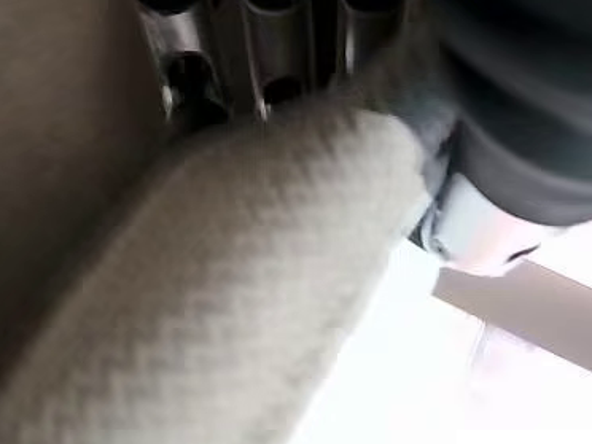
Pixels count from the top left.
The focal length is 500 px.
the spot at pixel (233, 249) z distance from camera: 3.5 in
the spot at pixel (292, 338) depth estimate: 3.5 in
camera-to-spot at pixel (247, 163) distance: 3.9 in
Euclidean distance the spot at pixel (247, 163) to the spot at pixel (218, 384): 1.6 in
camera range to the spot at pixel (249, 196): 3.6 in
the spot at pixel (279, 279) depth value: 3.5 in
